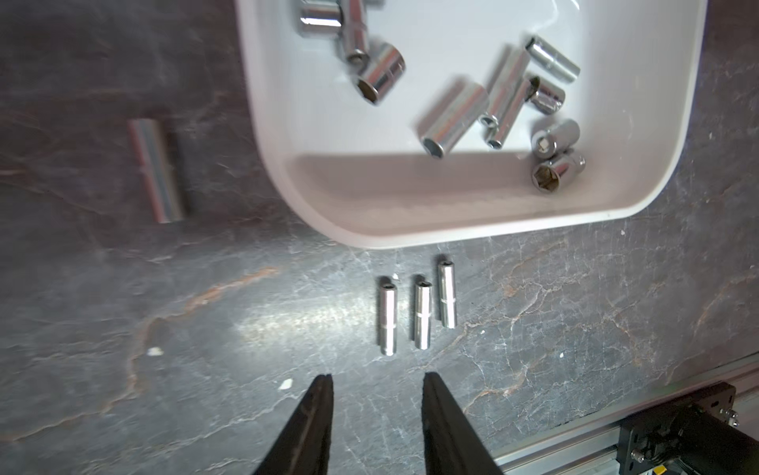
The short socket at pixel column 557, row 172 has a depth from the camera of 0.195 m.
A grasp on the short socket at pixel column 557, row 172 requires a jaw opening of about 0.022 m.
